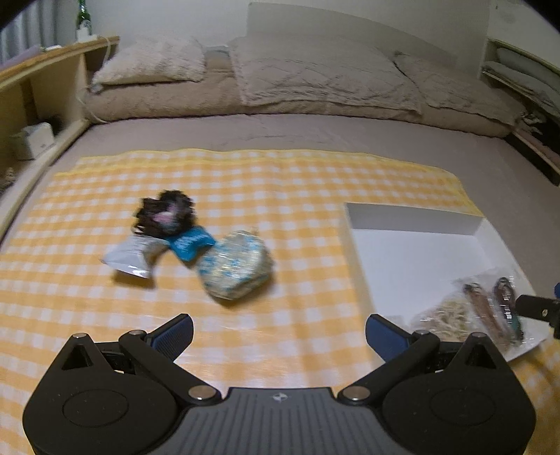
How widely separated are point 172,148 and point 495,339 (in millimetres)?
720

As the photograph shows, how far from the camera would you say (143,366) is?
0.070 meters

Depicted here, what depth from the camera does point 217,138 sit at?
59.0 cm

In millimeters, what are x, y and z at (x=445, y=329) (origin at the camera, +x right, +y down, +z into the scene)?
(189, 84, 248)

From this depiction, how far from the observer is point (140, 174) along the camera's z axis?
17.69 inches

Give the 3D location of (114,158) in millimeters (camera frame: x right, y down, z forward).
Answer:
(-382, -224, 482)

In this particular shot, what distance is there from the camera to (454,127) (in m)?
0.851

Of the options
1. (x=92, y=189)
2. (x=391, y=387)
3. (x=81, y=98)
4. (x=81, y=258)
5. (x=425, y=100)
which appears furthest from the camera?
(x=425, y=100)

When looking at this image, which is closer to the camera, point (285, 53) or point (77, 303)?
point (77, 303)

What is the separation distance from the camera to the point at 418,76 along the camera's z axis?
829 millimetres

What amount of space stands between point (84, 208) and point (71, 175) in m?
0.155

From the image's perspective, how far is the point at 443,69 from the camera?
85.6 centimetres

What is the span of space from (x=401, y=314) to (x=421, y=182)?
0.379m

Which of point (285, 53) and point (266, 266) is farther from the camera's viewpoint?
point (285, 53)

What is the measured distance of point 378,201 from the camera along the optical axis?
461 mm

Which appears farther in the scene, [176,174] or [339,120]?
[339,120]

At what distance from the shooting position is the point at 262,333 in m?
0.278

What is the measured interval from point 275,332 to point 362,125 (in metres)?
0.730

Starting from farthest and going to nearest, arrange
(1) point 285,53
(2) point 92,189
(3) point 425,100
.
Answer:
(3) point 425,100, (1) point 285,53, (2) point 92,189

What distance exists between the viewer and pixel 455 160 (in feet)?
2.158

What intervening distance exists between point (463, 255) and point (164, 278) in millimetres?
478

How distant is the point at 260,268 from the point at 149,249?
14.7 centimetres

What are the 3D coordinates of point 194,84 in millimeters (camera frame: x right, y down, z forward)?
(-269, -537, 661)
